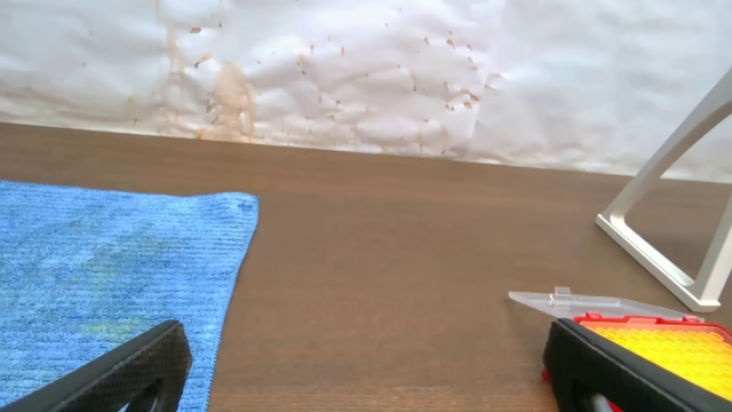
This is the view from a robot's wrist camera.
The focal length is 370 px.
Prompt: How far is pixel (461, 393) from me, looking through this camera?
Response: 26.8 cm.

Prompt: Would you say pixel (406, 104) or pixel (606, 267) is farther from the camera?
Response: Pixel (406, 104).

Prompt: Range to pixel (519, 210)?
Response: 51.8 cm.

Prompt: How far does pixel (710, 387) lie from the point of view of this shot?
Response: 23.0 cm.

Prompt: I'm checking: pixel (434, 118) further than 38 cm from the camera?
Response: Yes.

